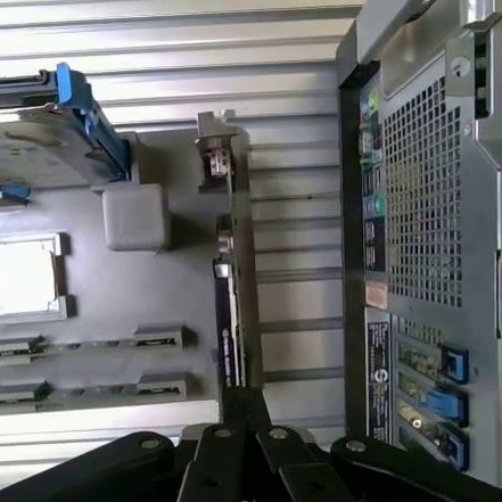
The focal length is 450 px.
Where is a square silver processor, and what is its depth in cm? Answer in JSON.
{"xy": [26, 261], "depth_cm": 32.7}
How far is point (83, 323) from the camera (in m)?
0.34
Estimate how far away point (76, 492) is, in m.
0.09
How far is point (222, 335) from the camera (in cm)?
27.2
